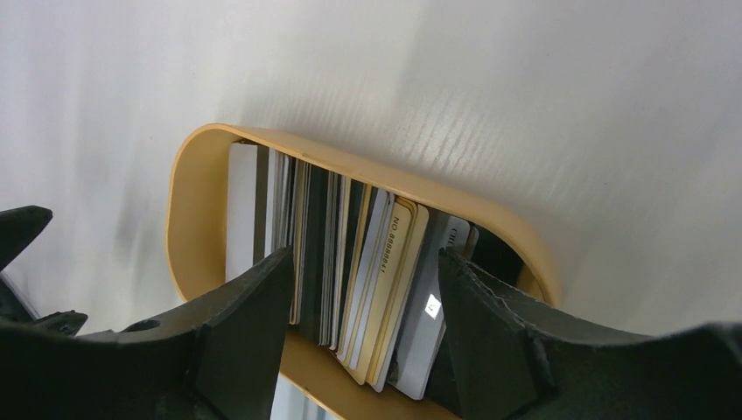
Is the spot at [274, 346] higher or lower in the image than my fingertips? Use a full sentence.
The spot at [274, 346] is lower in the image.

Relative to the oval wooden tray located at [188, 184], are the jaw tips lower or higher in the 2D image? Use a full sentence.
The jaw tips are lower in the 2D image.

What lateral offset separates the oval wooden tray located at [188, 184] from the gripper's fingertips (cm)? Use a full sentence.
Relative to the jaws, the side-to-side position of the oval wooden tray located at [188, 184] is 9.4 centimetres left.

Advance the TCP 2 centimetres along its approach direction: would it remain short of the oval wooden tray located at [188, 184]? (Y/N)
Y.

